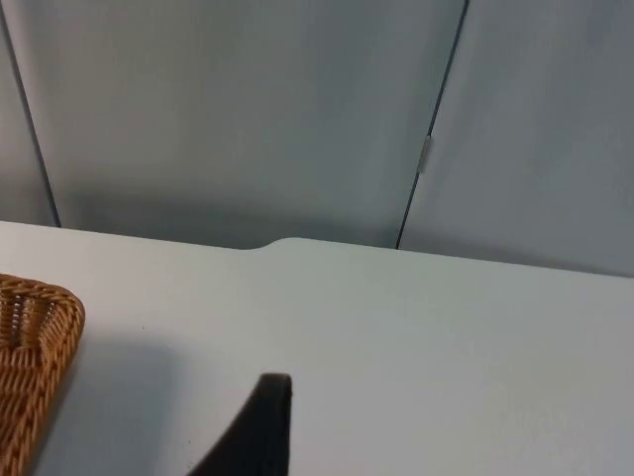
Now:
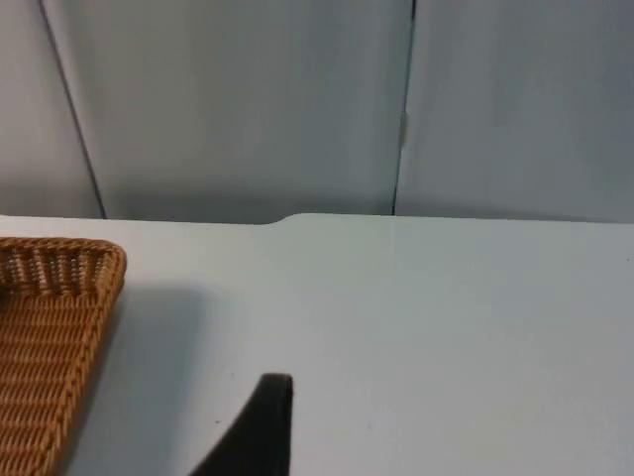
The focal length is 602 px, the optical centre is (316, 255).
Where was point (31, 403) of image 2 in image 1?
out of view
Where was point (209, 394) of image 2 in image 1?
out of view
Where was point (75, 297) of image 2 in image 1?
[12, 351]
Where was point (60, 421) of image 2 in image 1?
out of view
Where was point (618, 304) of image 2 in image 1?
out of view
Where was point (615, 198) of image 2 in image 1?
out of view
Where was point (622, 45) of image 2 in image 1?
out of view
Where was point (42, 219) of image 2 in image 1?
out of view
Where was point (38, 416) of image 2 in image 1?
out of view
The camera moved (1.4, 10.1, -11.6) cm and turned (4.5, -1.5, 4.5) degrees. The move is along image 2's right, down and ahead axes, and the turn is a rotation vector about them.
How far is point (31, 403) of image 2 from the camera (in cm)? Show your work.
In image 1: out of view, so can't triangulate
Depth by eye ≈ 53.2 cm
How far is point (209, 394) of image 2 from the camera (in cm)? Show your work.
In image 1: out of view, so can't triangulate
Depth by eye ≈ 55.4 cm
